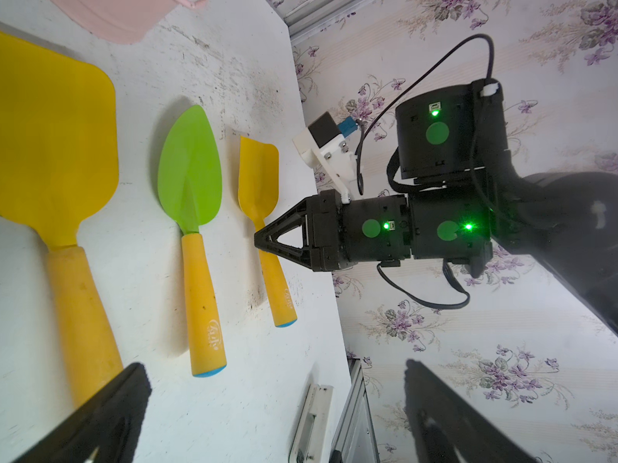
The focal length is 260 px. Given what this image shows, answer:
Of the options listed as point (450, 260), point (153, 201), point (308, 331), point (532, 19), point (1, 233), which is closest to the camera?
point (1, 233)

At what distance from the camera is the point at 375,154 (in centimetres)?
58.3

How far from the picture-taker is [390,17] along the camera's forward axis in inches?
20.73

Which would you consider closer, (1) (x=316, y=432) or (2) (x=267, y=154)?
(2) (x=267, y=154)

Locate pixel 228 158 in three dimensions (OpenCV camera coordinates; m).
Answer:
(-0.093, -0.078, 0.288)

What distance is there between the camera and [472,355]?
58.7cm

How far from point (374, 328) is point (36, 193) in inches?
25.08

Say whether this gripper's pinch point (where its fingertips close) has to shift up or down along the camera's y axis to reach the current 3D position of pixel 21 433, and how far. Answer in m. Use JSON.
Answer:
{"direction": "down", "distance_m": 0.043}

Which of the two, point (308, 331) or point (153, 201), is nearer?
point (153, 201)

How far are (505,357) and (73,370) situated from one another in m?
0.70

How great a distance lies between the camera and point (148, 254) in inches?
7.24

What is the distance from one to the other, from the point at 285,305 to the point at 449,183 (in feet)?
0.61

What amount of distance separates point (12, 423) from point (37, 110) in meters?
0.15

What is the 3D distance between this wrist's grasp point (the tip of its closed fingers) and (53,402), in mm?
135

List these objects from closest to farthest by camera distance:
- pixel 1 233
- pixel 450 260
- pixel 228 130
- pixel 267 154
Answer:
pixel 1 233
pixel 450 260
pixel 228 130
pixel 267 154

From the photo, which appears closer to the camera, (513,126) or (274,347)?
(274,347)

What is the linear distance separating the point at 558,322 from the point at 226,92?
2.228ft

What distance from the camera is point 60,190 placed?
13.0 centimetres

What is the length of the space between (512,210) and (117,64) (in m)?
0.30

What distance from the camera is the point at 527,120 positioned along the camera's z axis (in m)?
0.50

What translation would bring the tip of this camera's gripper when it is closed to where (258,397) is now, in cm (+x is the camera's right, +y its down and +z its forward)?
(-4.6, 12.2, 18.9)

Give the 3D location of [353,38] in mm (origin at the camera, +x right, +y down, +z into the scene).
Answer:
(90, -383, 555)

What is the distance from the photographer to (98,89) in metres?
0.14

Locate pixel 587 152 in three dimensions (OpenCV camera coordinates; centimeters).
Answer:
(45.8, -12.3, 48.1)

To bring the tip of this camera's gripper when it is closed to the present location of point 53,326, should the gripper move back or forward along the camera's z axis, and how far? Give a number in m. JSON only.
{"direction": "forward", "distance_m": 0.033}

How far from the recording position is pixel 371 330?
63.9 centimetres

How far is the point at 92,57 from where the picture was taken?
16.3cm
